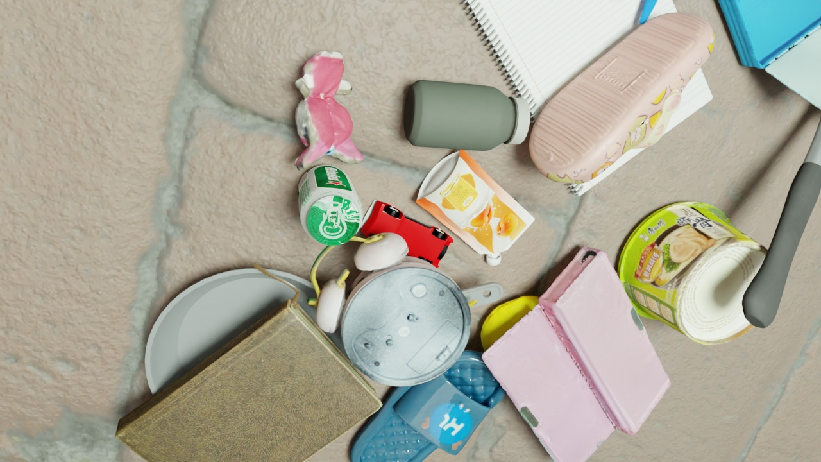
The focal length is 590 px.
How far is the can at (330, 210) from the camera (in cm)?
52.3
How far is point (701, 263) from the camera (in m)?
0.59
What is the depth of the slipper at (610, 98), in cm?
55.2
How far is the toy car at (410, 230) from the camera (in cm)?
59.0
